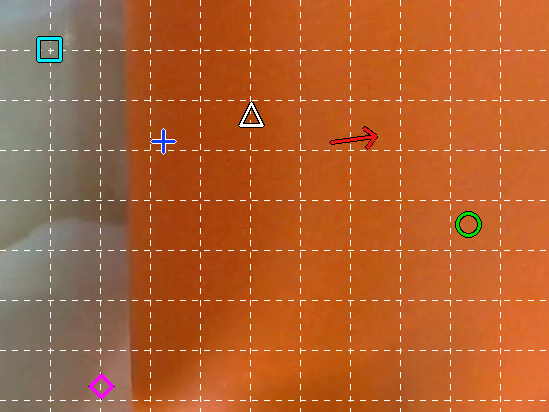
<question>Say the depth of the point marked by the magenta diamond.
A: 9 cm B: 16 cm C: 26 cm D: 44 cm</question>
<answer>A</answer>
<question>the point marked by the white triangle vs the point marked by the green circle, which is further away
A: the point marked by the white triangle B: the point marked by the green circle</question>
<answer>B</answer>
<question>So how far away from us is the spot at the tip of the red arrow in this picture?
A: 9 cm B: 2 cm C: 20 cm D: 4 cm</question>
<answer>A</answer>
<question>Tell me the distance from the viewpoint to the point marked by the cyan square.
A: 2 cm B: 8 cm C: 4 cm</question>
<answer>B</answer>
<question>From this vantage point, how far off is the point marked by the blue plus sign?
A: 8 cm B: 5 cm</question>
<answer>A</answer>
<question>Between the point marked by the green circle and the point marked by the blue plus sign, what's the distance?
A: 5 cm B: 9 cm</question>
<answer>A</answer>
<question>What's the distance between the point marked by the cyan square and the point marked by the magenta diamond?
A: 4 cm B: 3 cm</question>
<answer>A</answer>
